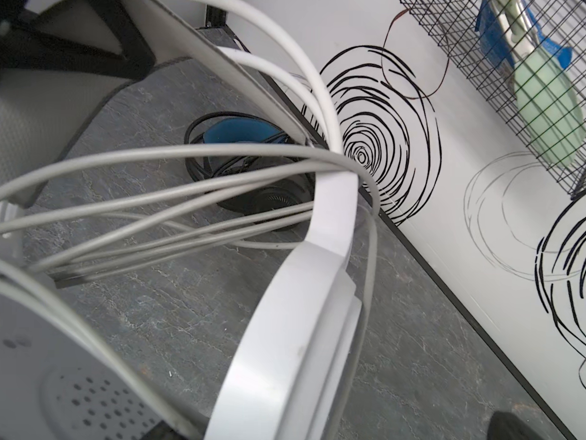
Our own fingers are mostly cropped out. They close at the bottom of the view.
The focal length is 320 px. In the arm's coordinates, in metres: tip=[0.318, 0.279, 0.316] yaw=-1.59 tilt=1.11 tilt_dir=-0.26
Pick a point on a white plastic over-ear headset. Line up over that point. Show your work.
White plastic over-ear headset: pixel (22, 114)
Spot straight below the gripper: (335, 429)
Error right in the image ≈ -0.134 m
Error up in the image ≈ 0.117 m
Image right, in the arm's axes = (cos(yaw), sin(yaw)) = (cos(-1.59), sin(-1.59)) = (-0.019, -1.000)
Image up, in the arm's axes = (-sin(yaw), cos(yaw)) = (1.000, -0.019)
Move = error right × image right + error up × image up = -0.134 × (-0.019, -1.000) + 0.117 × (1.000, -0.019) = (0.120, 0.132) m
Goal = tip + move = (0.318, 0.279) + (0.120, 0.132) = (0.438, 0.411) m
Distance to move = √(0.120² + 0.132²) = 0.178 m
Lined up already (within 0.02 m)? 0.178 ≥ 0.02, so no
